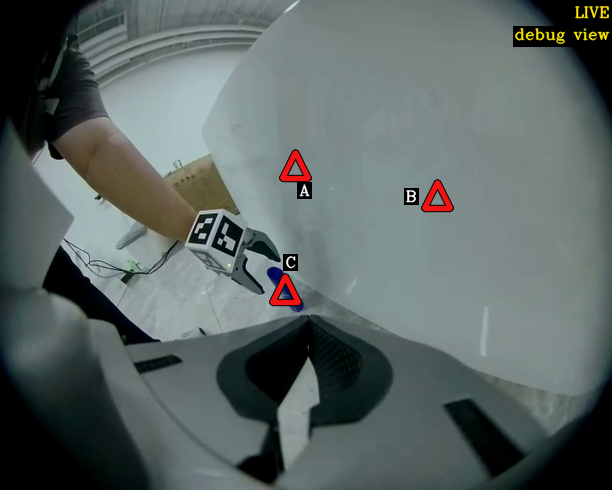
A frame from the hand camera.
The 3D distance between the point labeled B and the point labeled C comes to 37.3 centimetres.
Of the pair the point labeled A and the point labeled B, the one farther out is the point labeled A.
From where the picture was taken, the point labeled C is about 38.0 centimetres away.
